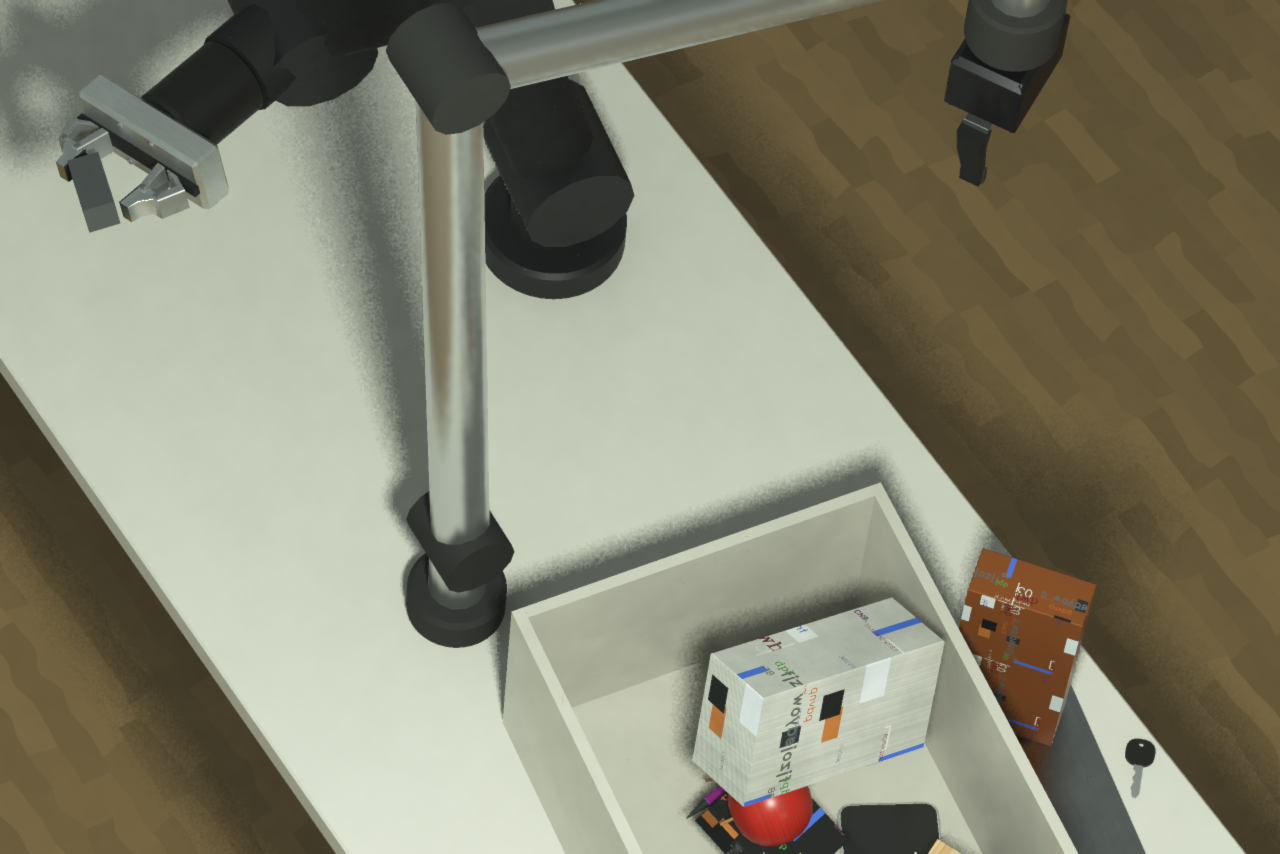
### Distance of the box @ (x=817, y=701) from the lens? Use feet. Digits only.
12.5

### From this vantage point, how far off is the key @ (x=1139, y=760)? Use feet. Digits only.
13.4

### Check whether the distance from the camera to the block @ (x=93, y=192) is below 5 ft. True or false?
false

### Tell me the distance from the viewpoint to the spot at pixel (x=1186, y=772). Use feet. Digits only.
16.0

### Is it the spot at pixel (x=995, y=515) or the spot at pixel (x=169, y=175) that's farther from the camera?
spot at pixel (x=995, y=515)

